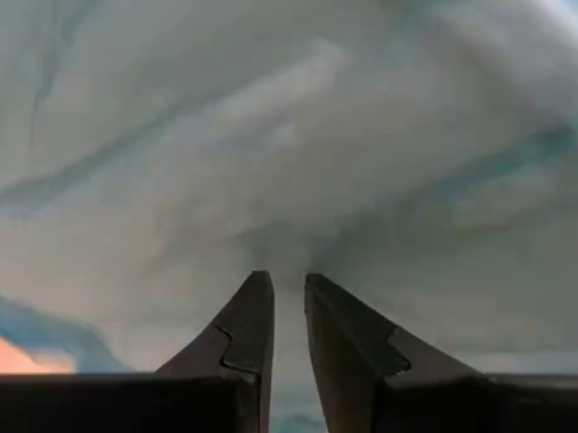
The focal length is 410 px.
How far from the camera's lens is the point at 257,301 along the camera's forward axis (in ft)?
0.280

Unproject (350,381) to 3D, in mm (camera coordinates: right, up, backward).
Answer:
(11, -29, -72)

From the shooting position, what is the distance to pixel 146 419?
3.4cm

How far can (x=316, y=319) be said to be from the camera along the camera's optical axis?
9.0 centimetres

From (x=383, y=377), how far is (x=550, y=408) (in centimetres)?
2.5

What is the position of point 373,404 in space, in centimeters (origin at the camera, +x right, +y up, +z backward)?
(1.3, -2.9, -6.3)

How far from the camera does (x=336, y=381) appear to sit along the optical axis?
7.9 centimetres

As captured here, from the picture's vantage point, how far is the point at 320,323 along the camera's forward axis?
88mm

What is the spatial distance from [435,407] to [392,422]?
12 mm

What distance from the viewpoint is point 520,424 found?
0.038 meters

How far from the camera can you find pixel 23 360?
23.4 cm

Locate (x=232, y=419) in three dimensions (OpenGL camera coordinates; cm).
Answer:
(-0.5, -1.8, -3.5)

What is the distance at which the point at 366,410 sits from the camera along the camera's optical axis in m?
0.066

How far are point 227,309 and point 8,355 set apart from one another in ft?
0.746

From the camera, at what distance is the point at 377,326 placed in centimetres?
7.5
